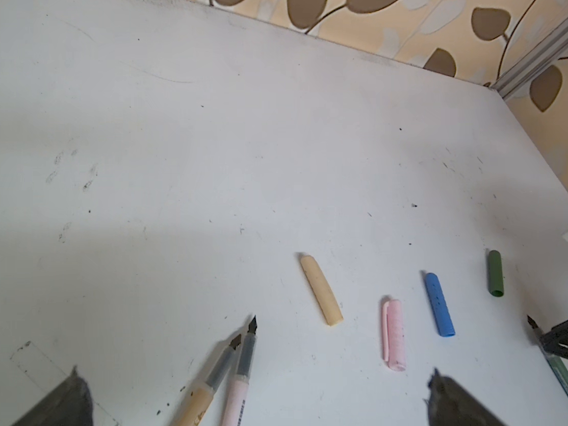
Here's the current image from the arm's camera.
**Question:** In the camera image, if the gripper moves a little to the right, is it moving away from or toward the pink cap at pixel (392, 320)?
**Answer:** toward

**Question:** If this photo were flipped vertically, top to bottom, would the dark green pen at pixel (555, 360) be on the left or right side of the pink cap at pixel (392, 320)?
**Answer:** right

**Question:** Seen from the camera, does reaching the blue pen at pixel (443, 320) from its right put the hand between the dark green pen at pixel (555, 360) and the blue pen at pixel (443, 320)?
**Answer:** yes

